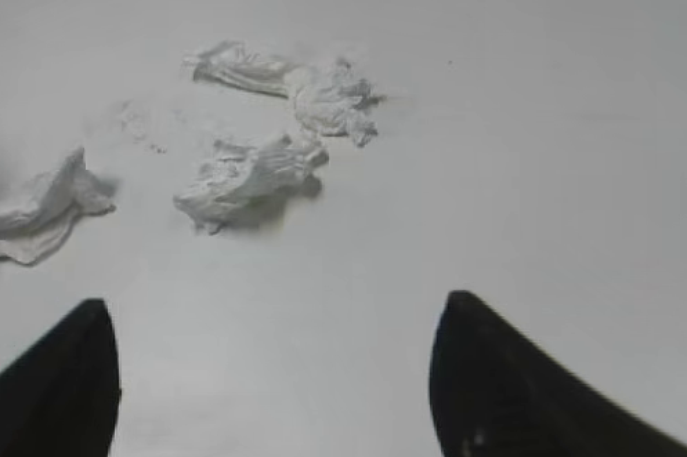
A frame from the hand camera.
* **the white wad at pixel (21, 228) separation from fingertips:** 11 in
